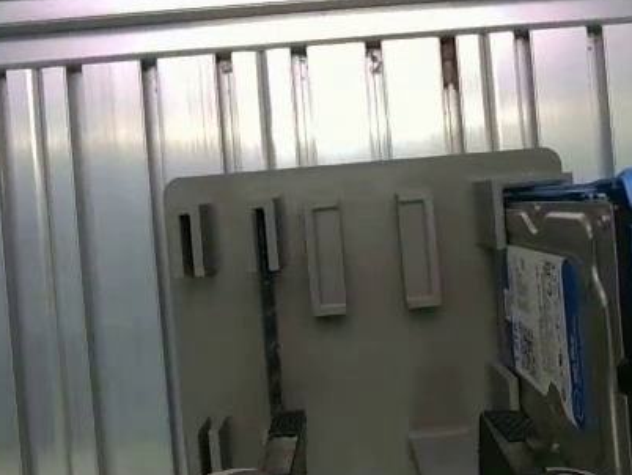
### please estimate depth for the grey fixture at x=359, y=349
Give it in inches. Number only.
12.8

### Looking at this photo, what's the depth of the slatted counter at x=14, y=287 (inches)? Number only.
13.4

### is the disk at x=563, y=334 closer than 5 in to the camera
no

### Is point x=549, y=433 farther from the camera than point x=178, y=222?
no

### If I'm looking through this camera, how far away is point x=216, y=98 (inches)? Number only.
13.0

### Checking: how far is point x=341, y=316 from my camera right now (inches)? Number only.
12.8

